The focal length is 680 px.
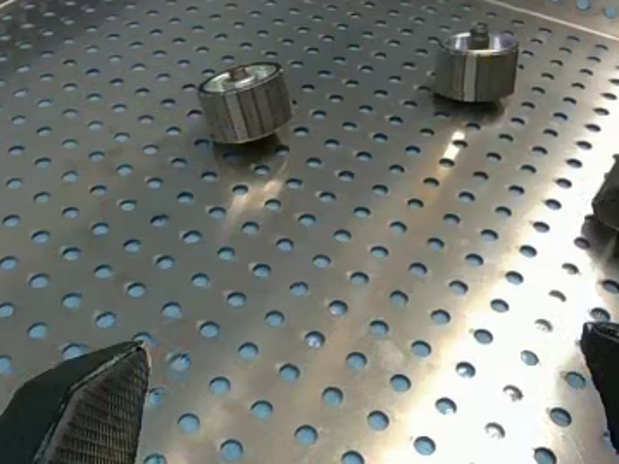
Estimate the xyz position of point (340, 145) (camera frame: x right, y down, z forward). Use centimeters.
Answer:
(1.3, -3.5, 27.9)

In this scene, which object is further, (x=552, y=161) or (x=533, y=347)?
(x=552, y=161)

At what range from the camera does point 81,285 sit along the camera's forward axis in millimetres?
222

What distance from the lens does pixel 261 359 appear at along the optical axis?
0.663 feet

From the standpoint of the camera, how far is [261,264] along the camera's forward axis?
0.232 m

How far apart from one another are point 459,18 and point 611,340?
294 millimetres

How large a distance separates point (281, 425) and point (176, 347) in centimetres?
4.2

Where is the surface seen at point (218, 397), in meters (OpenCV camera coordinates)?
(-0.026, 0.048, 0.193)

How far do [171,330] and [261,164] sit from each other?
0.284ft

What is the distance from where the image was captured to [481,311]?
21.8 centimetres

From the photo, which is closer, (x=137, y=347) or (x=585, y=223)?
(x=137, y=347)

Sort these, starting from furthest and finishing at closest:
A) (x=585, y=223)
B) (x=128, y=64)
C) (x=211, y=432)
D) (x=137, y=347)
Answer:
(x=128, y=64), (x=585, y=223), (x=211, y=432), (x=137, y=347)

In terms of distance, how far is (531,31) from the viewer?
0.351 meters

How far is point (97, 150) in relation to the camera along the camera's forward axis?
271mm

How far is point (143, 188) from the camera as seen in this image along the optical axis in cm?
25.7

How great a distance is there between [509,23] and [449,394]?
0.233 meters

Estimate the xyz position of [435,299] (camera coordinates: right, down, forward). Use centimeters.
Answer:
(4.1, 2.2, 22.1)

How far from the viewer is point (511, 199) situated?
0.259m

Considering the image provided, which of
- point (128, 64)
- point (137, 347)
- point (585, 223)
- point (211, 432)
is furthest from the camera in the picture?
point (128, 64)

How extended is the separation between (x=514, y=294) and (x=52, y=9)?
0.890ft

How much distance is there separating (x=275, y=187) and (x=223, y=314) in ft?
0.211

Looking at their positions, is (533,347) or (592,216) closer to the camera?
(533,347)

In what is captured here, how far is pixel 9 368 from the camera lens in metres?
0.199
